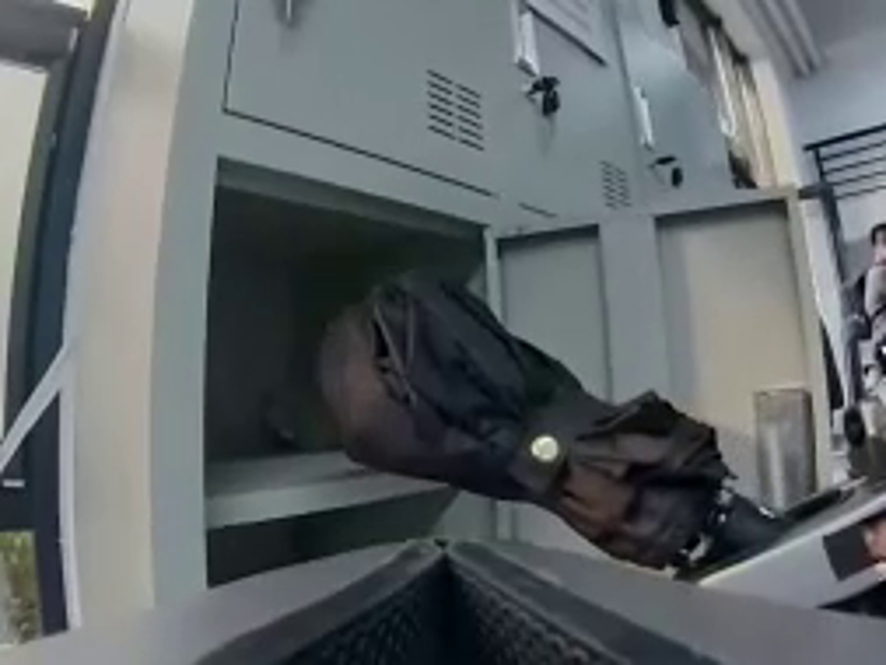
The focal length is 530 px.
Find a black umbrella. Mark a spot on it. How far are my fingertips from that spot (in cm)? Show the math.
Where the fingertips would meet: at (464, 535), depth ≈ 11.0 cm
Black umbrella: at (432, 390), depth ≈ 24.0 cm
Forward = object depth - fingertip depth = 24.0 - 11.0 = 13.0 cm
Right of the fingertips ≈ -0.6 cm
Down from the fingertips ≈ -0.8 cm
Straight-line distance = √(forward² + right² + down²) = √(13.0² + (-0.6)² + (-0.8)²) = 13.0 cm
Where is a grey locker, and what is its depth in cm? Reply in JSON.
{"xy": [393, 61], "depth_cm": 43.1}
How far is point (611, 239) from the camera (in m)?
0.425
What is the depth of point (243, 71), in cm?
33.3
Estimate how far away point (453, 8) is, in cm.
49.9
